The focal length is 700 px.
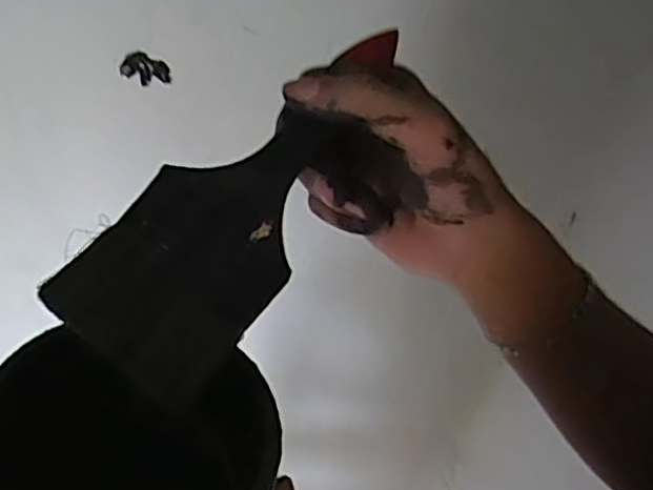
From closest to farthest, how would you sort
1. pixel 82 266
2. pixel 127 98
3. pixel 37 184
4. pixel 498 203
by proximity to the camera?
pixel 82 266 → pixel 498 203 → pixel 127 98 → pixel 37 184

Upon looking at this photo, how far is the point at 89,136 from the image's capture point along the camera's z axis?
1.15 meters

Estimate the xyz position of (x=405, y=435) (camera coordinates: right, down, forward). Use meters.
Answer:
(0.191, 0.475, 1.761)

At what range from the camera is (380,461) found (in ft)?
6.03

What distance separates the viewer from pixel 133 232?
271 millimetres

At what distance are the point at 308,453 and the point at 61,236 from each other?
109.2 cm

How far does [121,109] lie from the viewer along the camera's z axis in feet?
3.62

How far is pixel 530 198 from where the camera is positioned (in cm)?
130.6

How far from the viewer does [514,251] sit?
1.085 feet

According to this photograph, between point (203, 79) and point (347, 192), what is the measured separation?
0.82 meters

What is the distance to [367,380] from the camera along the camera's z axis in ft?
5.58

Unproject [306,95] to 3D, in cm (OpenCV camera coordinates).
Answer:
(-0.9, -6.2, 29.1)

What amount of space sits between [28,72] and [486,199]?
3.174 ft

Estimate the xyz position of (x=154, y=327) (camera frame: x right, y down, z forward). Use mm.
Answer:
(-71, 34, 280)

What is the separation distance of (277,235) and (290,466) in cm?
193.2

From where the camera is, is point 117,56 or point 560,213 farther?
point 560,213

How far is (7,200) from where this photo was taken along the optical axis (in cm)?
125.4

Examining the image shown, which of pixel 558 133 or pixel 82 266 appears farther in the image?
pixel 558 133

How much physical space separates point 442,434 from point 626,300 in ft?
2.10

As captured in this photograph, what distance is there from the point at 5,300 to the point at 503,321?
4.365 ft

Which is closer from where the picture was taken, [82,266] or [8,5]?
[82,266]

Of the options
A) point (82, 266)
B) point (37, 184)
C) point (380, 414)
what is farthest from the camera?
point (380, 414)

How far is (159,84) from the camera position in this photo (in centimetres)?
107.5
